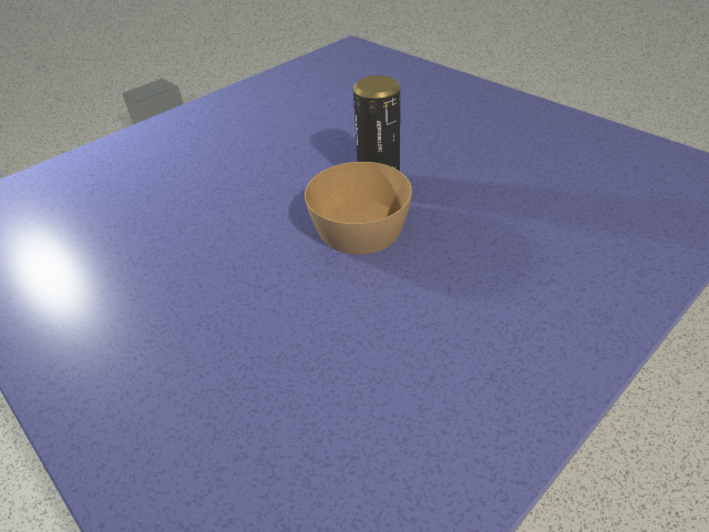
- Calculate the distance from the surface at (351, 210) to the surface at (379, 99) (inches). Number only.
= 5.3
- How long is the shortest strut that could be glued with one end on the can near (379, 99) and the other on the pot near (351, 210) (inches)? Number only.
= 0.2
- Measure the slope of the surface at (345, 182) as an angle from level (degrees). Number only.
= 78
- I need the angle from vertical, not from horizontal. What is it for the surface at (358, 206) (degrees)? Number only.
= 88
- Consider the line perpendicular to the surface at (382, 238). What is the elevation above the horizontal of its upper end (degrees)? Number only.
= 15
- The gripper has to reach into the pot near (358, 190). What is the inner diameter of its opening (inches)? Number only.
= 4.6
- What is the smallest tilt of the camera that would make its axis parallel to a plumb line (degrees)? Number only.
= 47
